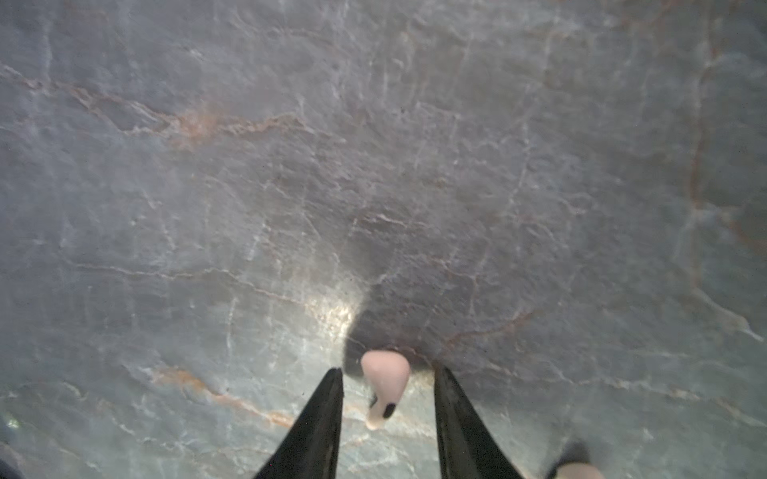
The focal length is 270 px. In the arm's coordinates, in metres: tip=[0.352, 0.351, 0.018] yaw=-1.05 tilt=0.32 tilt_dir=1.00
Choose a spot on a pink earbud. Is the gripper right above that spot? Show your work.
Pink earbud: at (384, 365)
Spot straight below the gripper: (387, 385)
Gap right in the picture: about -0.001 m
Gap up in the picture: about 0.008 m
Picture right, in the arm's axes = (cos(yaw), sin(yaw)) = (cos(-1.05), sin(-1.05)) = (0.498, -0.867)
Picture up, in the arm's axes = (-sin(yaw), cos(yaw)) = (0.867, 0.498)
Move = gap right * picture right + gap up * picture up = -0.001 * (0.498, -0.867) + 0.008 * (0.867, 0.498) = (0.006, 0.005) m
New position = tip + move = (0.352, 0.351) + (0.006, 0.005) = (0.358, 0.356) m
Length of the move = sqrt(0.006^2 + 0.005^2) = 0.008 m
Lined up (within 0.02 m)? 0.008 < 0.02, so yes
